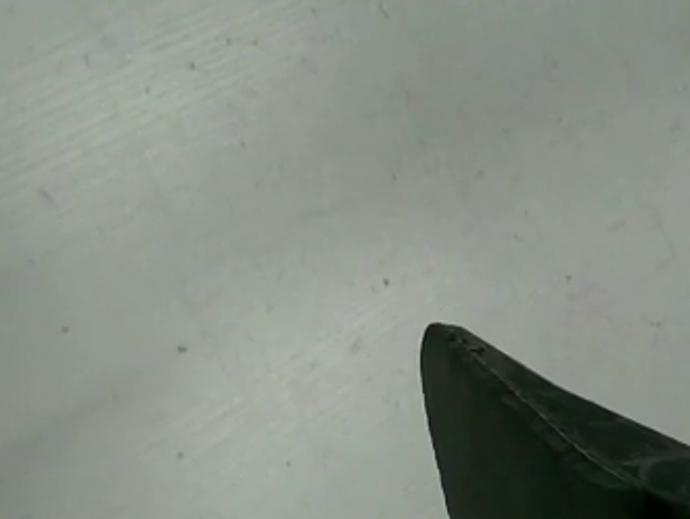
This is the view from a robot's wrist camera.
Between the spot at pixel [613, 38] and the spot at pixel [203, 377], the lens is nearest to the spot at pixel [203, 377].
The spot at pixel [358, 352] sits thirty-six centimetres from the camera.
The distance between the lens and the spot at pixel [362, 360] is thirty-six centimetres.
